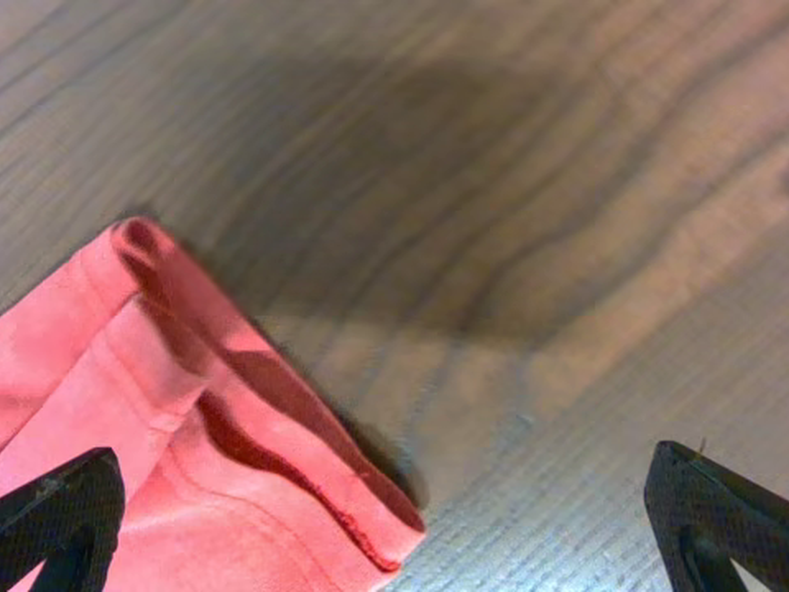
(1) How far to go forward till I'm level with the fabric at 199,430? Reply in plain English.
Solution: The approach depth from the fingertips to the fabric at 199,430 is about 55 millimetres.
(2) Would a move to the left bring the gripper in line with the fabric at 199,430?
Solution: yes
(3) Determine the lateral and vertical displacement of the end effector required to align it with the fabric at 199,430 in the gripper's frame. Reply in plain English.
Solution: In the gripper frame, pointing the fingers straight at the fabric at 199,430 calls for a shift of 54 millimetres left and 32 millimetres down.
